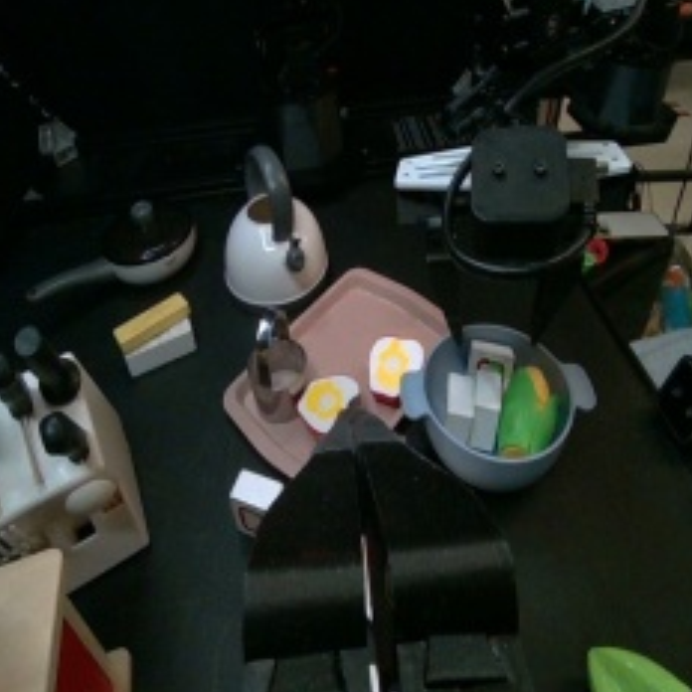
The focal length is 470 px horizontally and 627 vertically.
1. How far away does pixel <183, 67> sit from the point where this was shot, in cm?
Approximately 84.4 cm.
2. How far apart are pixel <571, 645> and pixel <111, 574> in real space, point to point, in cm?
Approximately 37.4 cm.
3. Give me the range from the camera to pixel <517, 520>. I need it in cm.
Approximately 40.3 cm.
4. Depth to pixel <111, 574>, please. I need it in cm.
Approximately 39.5 cm.
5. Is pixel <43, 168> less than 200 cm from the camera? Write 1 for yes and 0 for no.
1
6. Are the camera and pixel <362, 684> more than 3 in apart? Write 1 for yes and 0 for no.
0
